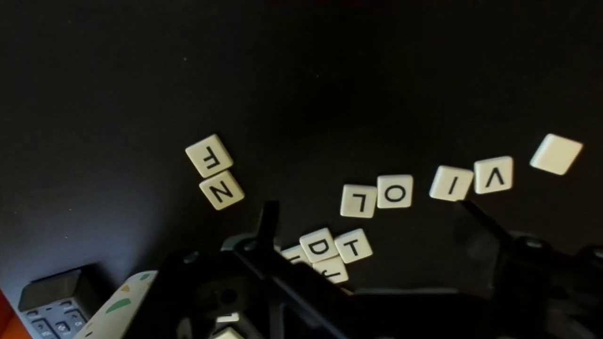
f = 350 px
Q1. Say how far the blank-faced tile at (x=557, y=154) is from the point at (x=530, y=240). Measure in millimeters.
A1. About 91 mm.

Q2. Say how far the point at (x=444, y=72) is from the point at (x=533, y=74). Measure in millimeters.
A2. About 43 mm.

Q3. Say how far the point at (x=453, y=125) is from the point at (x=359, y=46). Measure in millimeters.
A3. About 65 mm.

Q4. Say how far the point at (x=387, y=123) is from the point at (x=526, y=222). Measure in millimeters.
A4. About 107 mm.

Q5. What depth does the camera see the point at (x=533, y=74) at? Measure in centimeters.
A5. I'd say 17.0 cm.

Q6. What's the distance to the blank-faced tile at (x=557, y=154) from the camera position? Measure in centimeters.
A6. It's roughly 18.4 cm from the lens.

